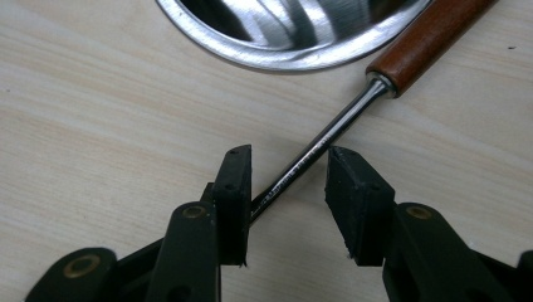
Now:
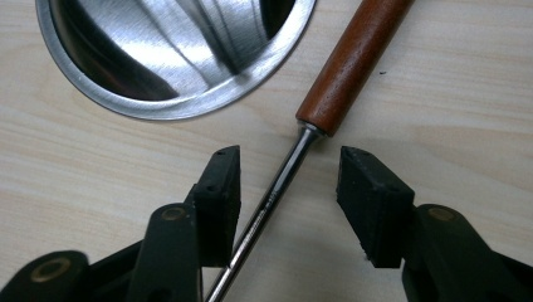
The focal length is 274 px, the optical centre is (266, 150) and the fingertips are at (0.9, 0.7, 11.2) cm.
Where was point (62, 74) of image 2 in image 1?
[156, 6]
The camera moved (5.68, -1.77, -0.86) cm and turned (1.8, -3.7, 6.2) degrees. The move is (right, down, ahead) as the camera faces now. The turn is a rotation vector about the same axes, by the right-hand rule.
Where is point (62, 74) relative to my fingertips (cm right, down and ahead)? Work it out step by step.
Match in image 1: (156, 6)
Lens distortion: small
Without the rotation = (156, 6) rotated by (-1.8, 3.7, -6.2) degrees = (164, 31)
Parallax in x = 164 − 62 = 102 px
Pixels from centre = 164 − 266 = -102 px
Depth = (focal length × move right − pixels from centre × move ahead) / parallax = (274 × 5.68 − (-102) × (-0.86)) / 102 = (1556.32 − 87.72) / 102 = 1468.6 / 102 = 14.4 cm
Right of the camera = (x − centre x) × depth / focal length = (62 − 266) × 14.4 / 274 = -10.7 cm
Down from the camera = (y − centre y) × depth / focal length = (74 − 150) × 14.4 / 274 = -4.0 cm
From the fingertips = (right, down, depth) − fingertips = (-10.7, -4.0, 14.4) − (0.9, 0.7, 11.2) = (-11.6, -4.7, 3.2) cm
Between the fingers? no
